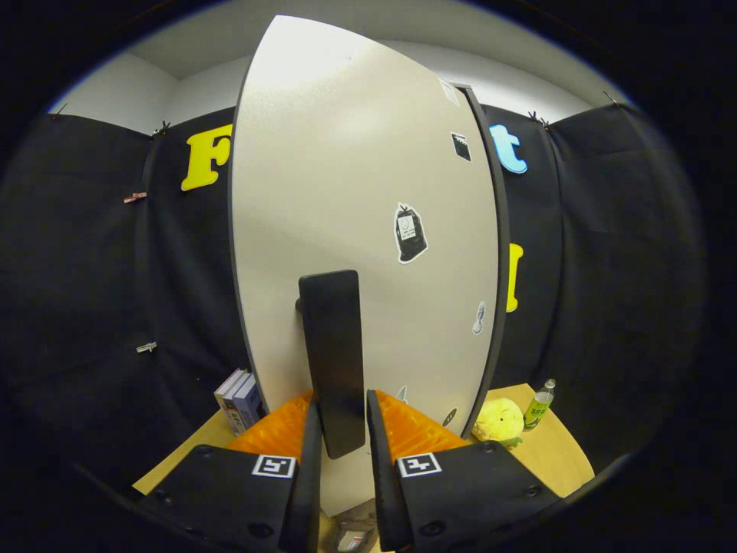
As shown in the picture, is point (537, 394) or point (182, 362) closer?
point (537, 394)

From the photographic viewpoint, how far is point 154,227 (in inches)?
26.05

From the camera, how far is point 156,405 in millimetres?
591

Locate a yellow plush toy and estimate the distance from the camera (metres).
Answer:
[498,422], 0.456 metres

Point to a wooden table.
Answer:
(561, 465)

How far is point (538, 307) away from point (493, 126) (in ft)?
2.909

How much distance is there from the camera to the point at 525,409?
1.901ft

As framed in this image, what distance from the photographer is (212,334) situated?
0.736 m

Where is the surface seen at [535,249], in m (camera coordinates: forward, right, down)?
(0.846, 0.672, -0.131)

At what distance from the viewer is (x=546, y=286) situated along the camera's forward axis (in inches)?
34.14

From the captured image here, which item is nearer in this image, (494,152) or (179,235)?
(494,152)

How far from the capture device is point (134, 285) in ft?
2.082

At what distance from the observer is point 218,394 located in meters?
0.420

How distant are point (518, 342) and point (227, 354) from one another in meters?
1.154

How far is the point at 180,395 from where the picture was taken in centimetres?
69.3

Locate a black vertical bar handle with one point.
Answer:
(330, 346)

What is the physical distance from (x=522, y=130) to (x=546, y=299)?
0.862 metres

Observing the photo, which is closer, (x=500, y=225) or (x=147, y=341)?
(x=500, y=225)

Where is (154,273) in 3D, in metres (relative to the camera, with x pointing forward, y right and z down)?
(0.679, -0.780, -0.026)

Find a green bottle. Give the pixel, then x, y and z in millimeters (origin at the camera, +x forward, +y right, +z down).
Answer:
(540, 405), at (433, 437, 354)

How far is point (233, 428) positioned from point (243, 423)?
0.204 feet
